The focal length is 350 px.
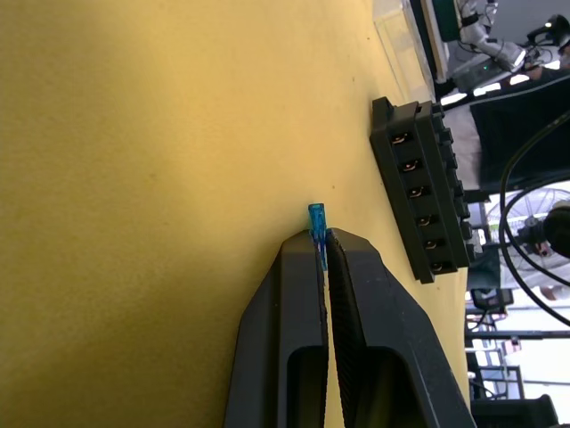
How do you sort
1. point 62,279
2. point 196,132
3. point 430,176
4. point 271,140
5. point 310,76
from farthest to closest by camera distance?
point 430,176, point 310,76, point 271,140, point 196,132, point 62,279

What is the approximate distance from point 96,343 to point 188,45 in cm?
6.0

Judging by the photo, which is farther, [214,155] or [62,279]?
[214,155]

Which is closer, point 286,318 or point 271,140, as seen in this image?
point 286,318

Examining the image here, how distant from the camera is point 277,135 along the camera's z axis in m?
0.10

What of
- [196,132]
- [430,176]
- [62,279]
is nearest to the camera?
[62,279]

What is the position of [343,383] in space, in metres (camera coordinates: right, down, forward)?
(0.012, 0.034, 0.069)

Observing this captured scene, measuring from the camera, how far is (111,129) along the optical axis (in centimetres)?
5.6

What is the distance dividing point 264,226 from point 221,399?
3.7cm

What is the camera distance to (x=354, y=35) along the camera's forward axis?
18.9 cm

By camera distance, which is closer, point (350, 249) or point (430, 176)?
point (350, 249)

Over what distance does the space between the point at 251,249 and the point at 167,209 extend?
2.3cm

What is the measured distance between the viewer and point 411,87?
280 mm

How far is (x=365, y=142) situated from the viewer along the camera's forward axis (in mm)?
168

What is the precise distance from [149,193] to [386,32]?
0.779ft

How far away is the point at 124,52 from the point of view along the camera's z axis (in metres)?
0.06

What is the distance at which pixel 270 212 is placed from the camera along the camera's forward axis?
0.287ft

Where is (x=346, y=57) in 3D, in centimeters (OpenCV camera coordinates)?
(3.0, -7.2, 16.6)

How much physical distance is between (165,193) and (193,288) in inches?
0.70

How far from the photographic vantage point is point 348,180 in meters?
0.14

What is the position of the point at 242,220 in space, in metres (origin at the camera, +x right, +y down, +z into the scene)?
(-0.009, 0.002, 0.078)

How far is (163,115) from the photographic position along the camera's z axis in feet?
0.21
